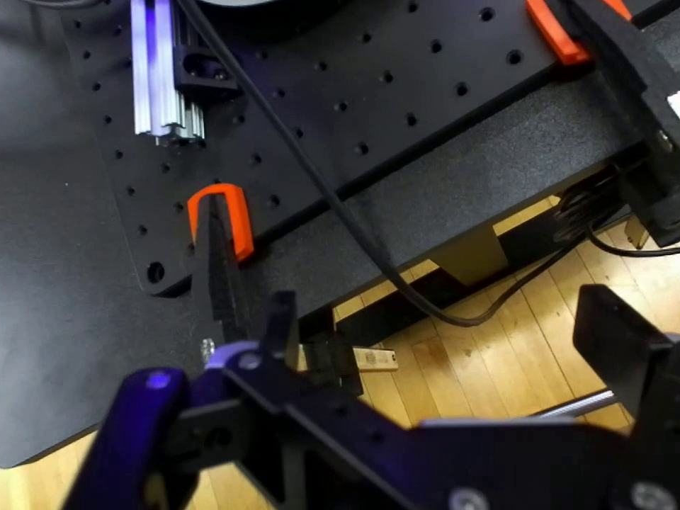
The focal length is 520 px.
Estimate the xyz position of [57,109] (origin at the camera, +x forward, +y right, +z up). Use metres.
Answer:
(0.346, -0.188, 0.097)

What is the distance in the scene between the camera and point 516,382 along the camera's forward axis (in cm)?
90.8

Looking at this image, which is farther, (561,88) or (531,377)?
(531,377)

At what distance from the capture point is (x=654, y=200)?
0.226 metres

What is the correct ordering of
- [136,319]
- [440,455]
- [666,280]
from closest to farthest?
[440,455]
[136,319]
[666,280]

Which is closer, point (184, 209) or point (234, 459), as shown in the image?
point (234, 459)

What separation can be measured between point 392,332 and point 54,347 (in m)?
0.685

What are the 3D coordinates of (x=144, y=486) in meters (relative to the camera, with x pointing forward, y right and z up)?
(0.082, -0.031, -0.037)

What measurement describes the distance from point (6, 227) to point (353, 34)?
25.6 centimetres

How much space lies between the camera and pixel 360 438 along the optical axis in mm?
85

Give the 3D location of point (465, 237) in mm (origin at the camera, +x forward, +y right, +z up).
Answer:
(242, 58, 8)

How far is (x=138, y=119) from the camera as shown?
257mm

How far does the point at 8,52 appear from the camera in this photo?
0.374 metres

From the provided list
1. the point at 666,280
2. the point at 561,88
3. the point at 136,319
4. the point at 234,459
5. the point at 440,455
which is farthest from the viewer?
the point at 666,280

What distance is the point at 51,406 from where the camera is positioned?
0.298 m

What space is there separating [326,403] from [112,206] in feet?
0.858

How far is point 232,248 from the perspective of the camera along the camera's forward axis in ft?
0.814

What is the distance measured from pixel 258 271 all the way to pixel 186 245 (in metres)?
0.039

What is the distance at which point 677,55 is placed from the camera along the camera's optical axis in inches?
8.58

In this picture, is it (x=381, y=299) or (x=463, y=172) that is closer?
(x=463, y=172)

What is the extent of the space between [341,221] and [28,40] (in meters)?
0.285

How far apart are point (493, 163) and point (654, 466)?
0.582 ft

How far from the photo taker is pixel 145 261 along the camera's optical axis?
0.895ft
